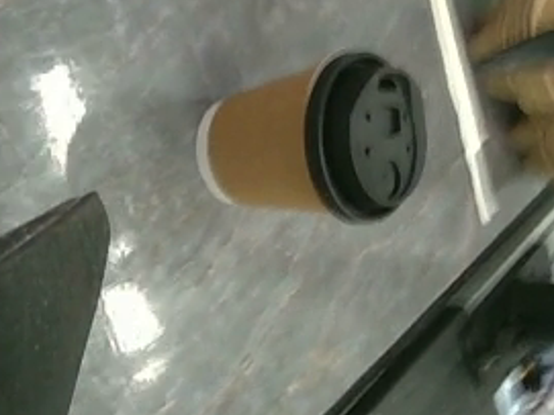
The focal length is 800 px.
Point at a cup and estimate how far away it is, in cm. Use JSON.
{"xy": [326, 137], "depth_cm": 38.2}
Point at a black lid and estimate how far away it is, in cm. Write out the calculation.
Location: (366, 142)
Edge pixels: (366, 54), (366, 219)
Apparent span = 219 - 54 = 165 px
Actual span ~ 8.4 cm
Distance from the camera = focal length * actual span / apparent span = 800 * 8.4 / 165 = 40.7 cm
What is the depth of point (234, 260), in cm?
45.9
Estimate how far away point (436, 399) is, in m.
0.612
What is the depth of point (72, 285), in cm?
13.1
